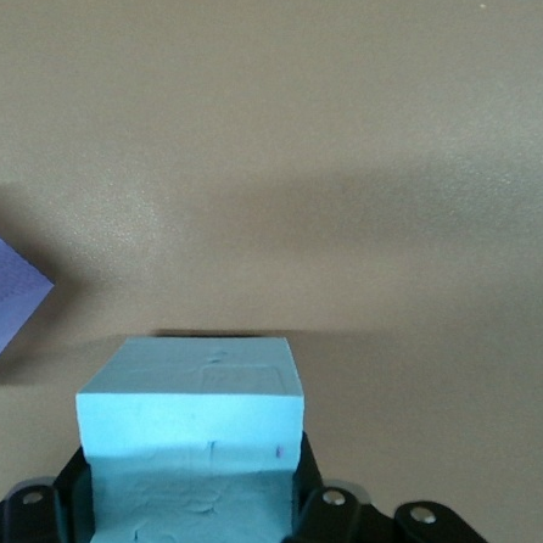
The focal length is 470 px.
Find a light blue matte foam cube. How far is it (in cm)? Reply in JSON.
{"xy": [191, 426], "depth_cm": 12.5}
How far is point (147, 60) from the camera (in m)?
0.182
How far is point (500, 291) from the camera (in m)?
0.186
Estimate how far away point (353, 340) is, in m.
0.193
